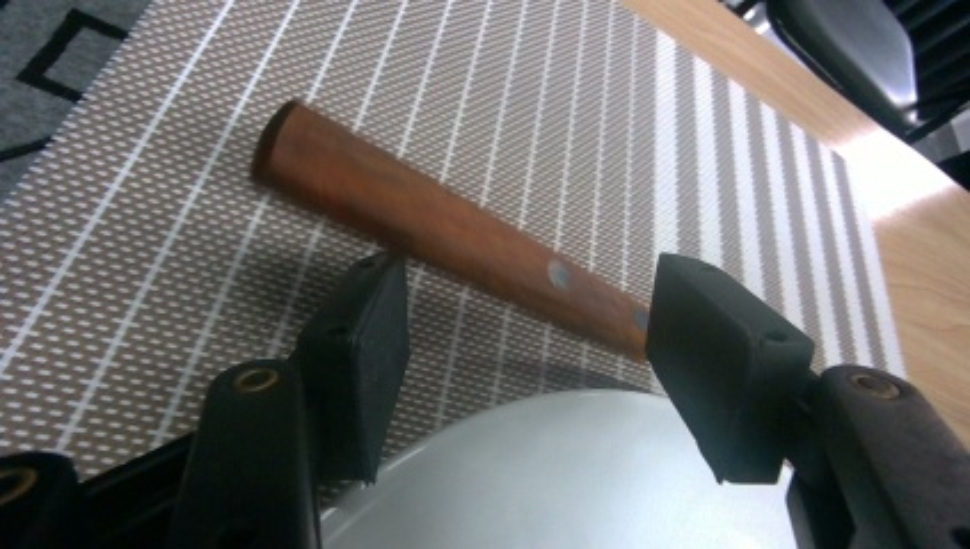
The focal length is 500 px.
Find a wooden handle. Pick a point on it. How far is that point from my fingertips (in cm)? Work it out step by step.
Where the fingertips would meet: pixel (527, 307), depth ≈ 11.4 cm
Wooden handle: pixel (314, 163), depth ≈ 10.3 cm
Forward = object depth - fingertip depth = 10.3 - 11.4 = -1.1 cm
Right of the fingertips ≈ -4.5 cm
Down from the fingertips ≈ -3.1 cm
Distance = sqrt(forward^2 + right^2 + down^2) = sqrt((-1.1)^2 + (-4.5)^2 + (-3.1)^2) = 5.6 cm
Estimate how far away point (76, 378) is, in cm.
8.5
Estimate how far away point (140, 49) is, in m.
0.109
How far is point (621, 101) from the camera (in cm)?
18.7
